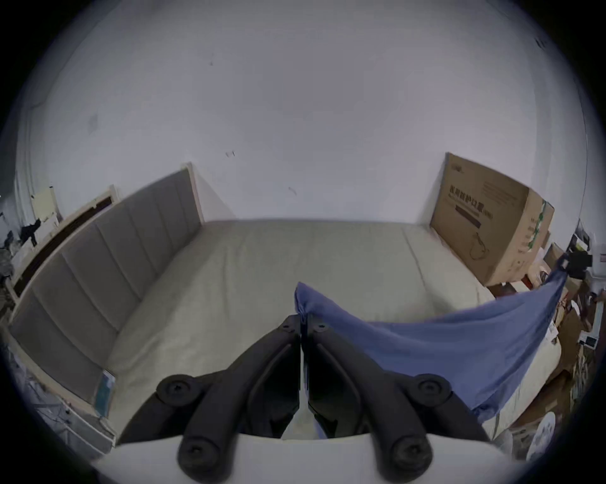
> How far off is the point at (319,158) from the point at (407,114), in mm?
561 mm
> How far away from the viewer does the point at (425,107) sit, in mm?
640 mm
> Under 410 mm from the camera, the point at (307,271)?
no
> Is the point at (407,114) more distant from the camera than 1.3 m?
no
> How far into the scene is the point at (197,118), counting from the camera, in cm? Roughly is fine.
70 cm
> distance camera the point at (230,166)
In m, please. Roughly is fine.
0.87 m
